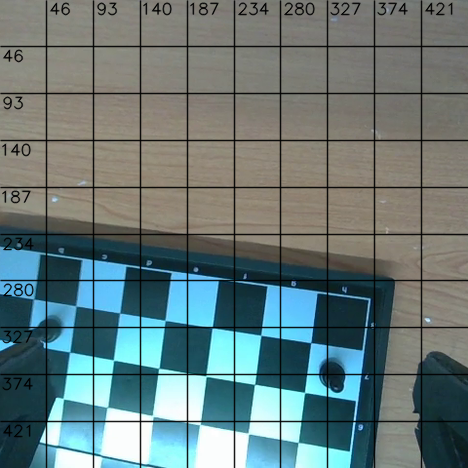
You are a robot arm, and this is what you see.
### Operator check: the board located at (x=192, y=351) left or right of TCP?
left

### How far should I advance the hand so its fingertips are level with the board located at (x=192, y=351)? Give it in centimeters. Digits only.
11.8

